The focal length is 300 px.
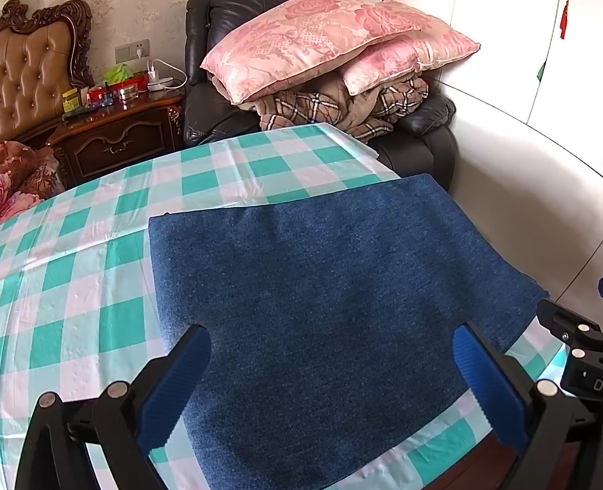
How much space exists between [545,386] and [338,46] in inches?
31.25

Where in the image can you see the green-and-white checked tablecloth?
[70,293]

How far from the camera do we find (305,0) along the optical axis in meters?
0.68

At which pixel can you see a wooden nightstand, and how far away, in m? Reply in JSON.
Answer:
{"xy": [118, 139], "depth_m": 0.894}

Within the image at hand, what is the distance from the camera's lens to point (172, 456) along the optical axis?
0.16 m

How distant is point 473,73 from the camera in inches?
30.03

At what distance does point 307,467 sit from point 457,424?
12.7 centimetres

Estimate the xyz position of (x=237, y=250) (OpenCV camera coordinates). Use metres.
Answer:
(-0.058, 0.005, 0.265)

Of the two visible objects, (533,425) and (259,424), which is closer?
(533,425)

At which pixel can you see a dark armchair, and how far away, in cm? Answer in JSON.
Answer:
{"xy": [411, 139], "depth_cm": 87.8}

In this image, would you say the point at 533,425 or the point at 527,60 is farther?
the point at 527,60

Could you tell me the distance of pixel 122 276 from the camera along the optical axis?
0.29 m

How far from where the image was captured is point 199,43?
94.5 cm

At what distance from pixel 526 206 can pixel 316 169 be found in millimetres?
764

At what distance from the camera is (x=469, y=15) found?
2.160 ft

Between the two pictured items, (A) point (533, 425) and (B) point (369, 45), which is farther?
(B) point (369, 45)

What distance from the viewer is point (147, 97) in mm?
950

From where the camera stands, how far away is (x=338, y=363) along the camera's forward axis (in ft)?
0.63

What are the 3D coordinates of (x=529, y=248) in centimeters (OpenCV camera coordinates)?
(75.8, 1.0, 77.9)

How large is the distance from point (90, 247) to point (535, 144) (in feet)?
3.57
